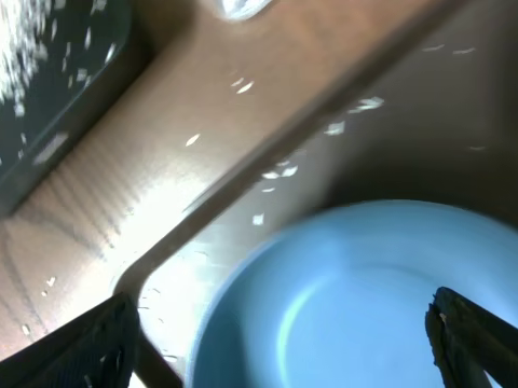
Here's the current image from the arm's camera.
The lateral and vertical move bringing the gripper in line with the light-blue dish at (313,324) is 2.2 cm to the right and 9.2 cm down.
The along-axis distance from the fingertips to the light-blue dish works out to 9.0 cm.
